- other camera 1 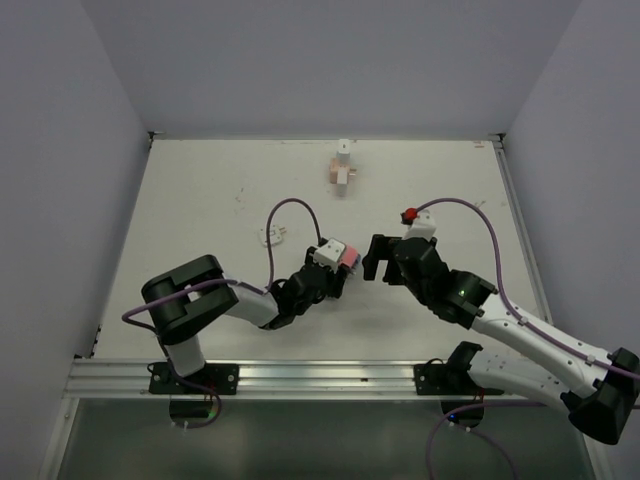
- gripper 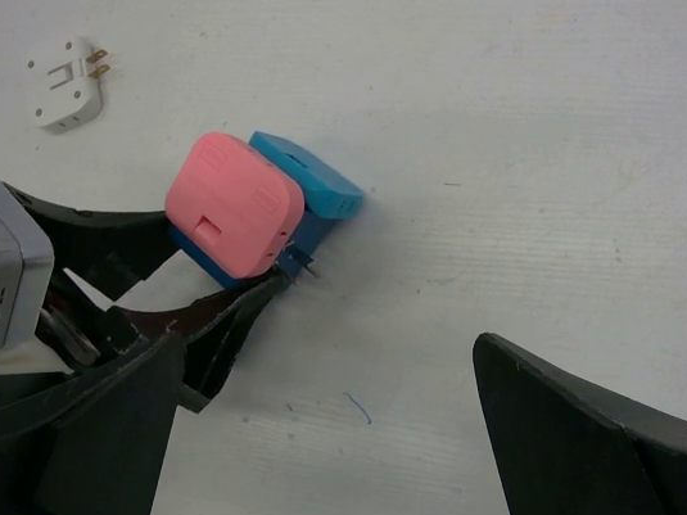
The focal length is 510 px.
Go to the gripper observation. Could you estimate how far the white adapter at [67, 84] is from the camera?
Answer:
0.365 metres
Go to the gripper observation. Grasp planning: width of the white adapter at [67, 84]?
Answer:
0.052 metres
